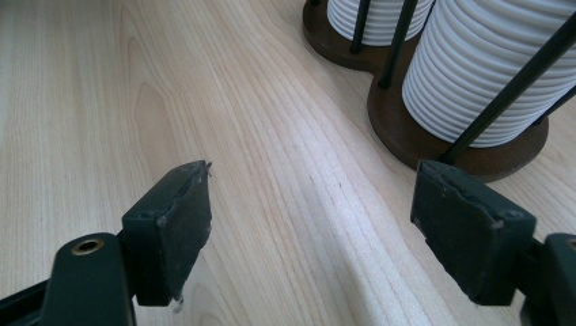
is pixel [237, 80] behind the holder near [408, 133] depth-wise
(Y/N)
Y
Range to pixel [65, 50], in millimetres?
251 mm
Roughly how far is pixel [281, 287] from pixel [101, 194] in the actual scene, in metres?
0.126 m
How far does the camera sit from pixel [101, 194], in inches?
7.2 in
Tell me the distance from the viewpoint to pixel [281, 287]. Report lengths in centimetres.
15.1 cm
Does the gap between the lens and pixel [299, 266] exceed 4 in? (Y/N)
Y
